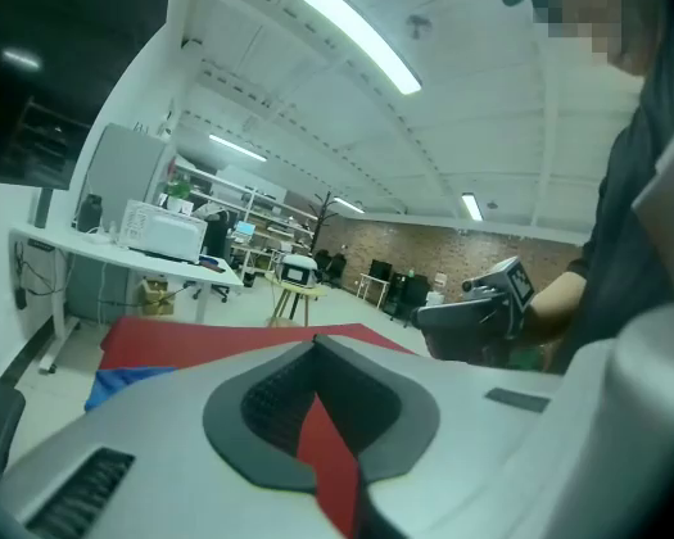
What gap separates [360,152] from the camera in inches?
120.19

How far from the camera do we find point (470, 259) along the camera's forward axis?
414.2 cm

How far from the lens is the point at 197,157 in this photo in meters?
3.747

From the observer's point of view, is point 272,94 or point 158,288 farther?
point 272,94

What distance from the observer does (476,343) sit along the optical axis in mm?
228

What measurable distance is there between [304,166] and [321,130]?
164.5cm

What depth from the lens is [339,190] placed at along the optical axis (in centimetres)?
520.4

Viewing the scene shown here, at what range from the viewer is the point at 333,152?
125.85 inches

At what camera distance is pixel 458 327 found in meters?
0.225

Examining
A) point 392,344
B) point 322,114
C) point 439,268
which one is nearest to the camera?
point 392,344

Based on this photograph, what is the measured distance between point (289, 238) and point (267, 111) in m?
2.975

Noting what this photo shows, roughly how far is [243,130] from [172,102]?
196.6cm

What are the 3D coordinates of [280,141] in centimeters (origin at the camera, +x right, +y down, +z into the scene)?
(-106.3, -247.8, 316.5)

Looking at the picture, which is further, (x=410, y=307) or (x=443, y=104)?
(x=410, y=307)

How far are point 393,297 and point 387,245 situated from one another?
5.118 ft

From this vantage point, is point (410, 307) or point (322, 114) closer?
point (322, 114)

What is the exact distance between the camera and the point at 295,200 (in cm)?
547.3

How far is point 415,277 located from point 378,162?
2.895 metres

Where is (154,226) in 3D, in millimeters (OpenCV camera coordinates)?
(-943, -198, 738)

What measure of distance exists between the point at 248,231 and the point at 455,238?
4.698 metres

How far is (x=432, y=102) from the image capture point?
1557 millimetres

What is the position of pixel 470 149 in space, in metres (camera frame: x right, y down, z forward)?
(1.884, -1.565, 2.114)

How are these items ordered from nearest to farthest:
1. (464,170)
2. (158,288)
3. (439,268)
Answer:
(158,288), (464,170), (439,268)
